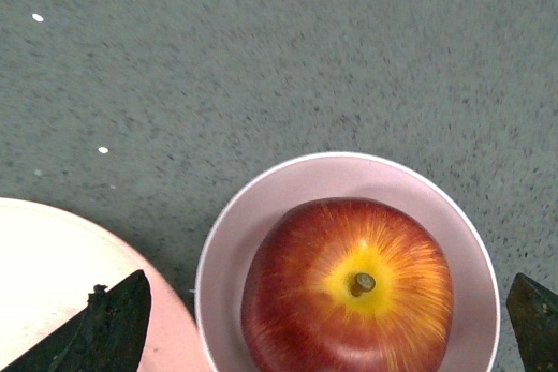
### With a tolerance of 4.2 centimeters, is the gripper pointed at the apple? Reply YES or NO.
YES

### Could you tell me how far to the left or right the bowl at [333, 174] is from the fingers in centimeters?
right: 1.1

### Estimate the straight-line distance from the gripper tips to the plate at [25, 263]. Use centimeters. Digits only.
16.1

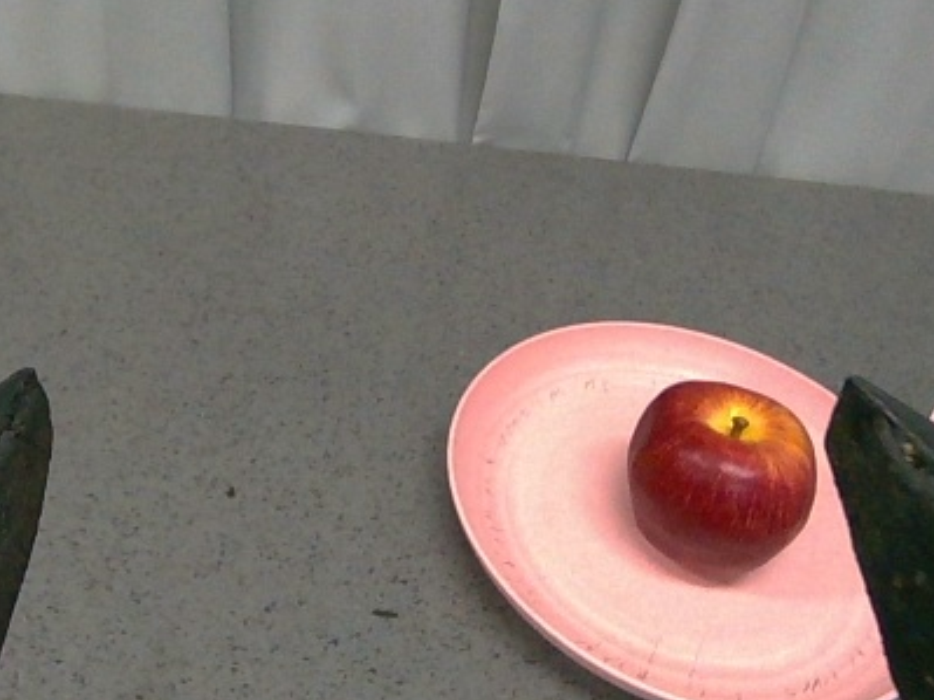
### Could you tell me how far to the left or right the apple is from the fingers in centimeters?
right: 14.6

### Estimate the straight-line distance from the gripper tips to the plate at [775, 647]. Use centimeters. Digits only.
37.1

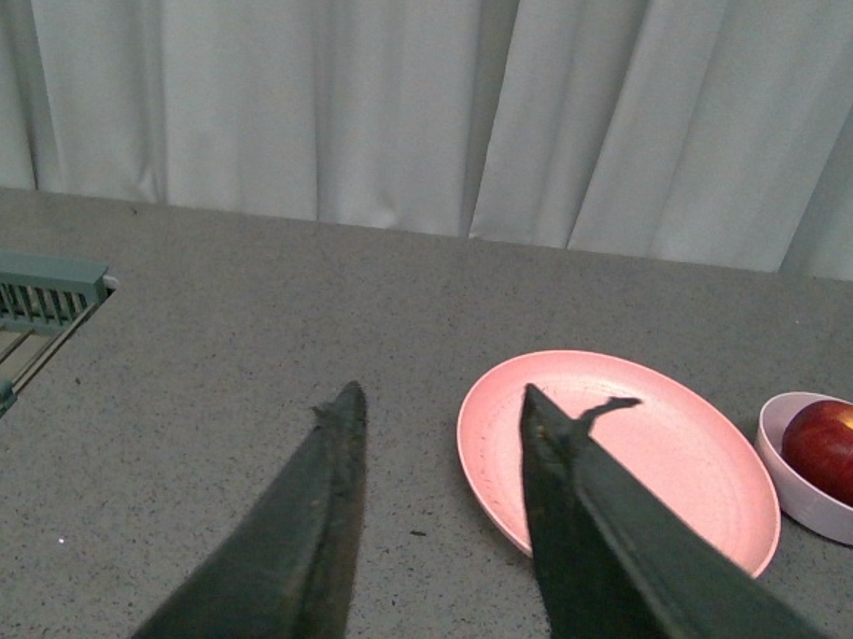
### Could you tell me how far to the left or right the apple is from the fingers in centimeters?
right: 30.0

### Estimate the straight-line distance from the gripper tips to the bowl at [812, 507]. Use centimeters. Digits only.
44.3

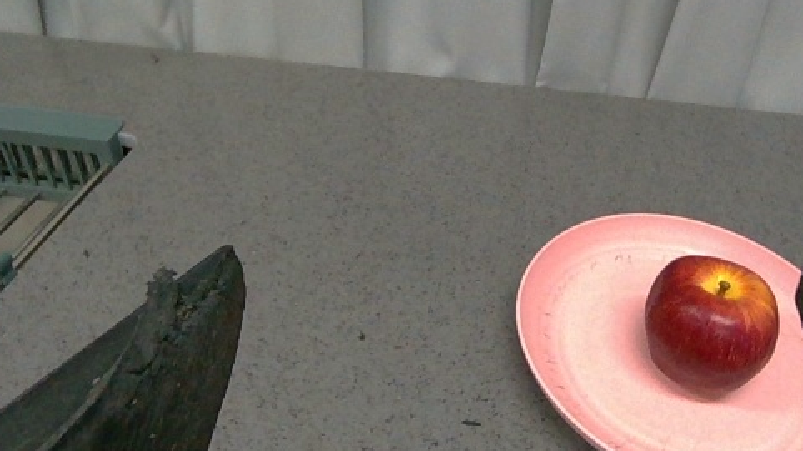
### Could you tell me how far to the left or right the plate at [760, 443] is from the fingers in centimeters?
right: 17.2

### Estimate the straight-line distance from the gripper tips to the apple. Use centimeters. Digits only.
32.1

